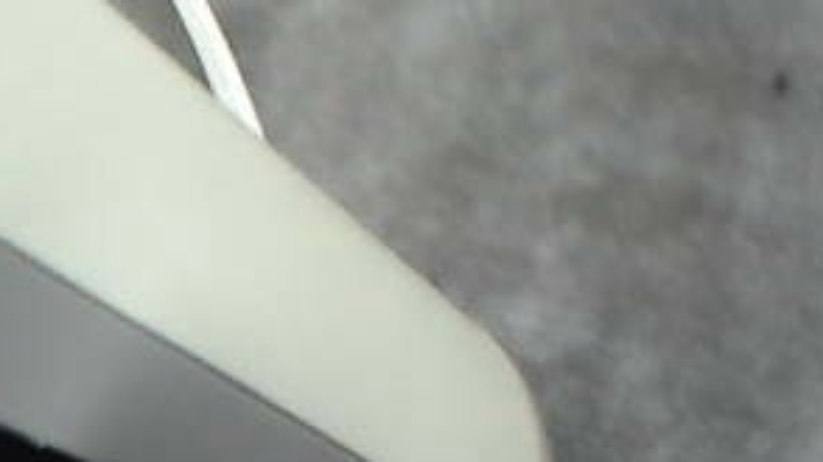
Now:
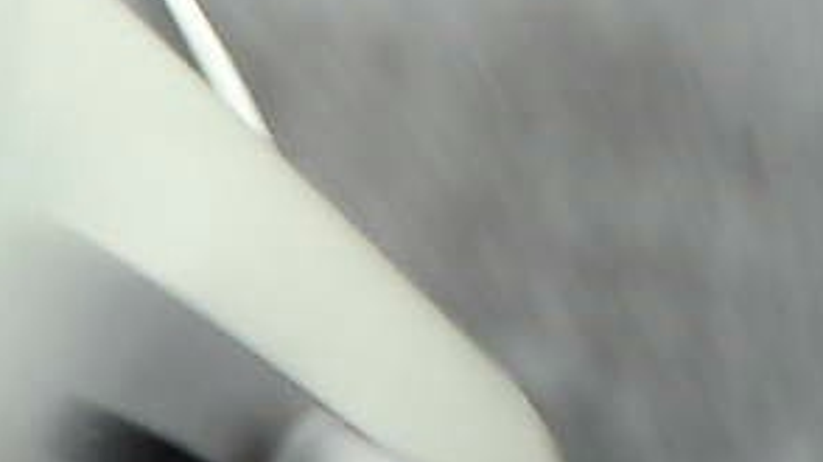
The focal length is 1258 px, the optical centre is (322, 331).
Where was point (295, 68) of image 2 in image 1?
[287, 23]
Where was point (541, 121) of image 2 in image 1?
[550, 70]
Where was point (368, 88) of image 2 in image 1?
[363, 41]
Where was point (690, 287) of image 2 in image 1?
[711, 243]
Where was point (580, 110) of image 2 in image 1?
[593, 57]
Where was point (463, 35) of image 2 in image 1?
out of view
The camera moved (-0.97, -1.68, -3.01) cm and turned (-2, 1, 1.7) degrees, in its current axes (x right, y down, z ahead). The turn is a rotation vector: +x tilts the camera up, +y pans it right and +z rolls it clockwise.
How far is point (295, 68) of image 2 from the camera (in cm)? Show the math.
Match in image 1: (287, 23)
Lens distortion: small
With the camera's turn undone = (287, 23) rotated by (2, -1, -1.7) degrees = (255, -23)
Parallax in y = -23 - 68 = -91 px
Pixels from centre = -23 - 331 = -354 px
Depth = (focal length * move down - pixels from centre * move ahead) / parallax = (1258 * (-1.68) - (-354) * (-3.01)) / (-91) = (-2113.44 - 1065.54) / (-91) = -3178.98 / (-91) = 34.9 cm
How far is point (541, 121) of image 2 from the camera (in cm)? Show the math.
Match in image 1: (550, 70)
Lens distortion: small
With the camera's turn undone = (550, 70) rotated by (2, -1, -1.7) degrees = (521, 18)
Parallax in y = 18 - 121 = -103 px
Pixels from centre = 18 - 331 = -313 px
Depth = (focal length * move down - pixels from centre * move ahead) / parallax = (1258 * (-1.68) - (-313) * (-3.01)) / (-103) = (-2113.44 - 942.13) / (-103) = -3055.57 / (-103) = 29.7 cm
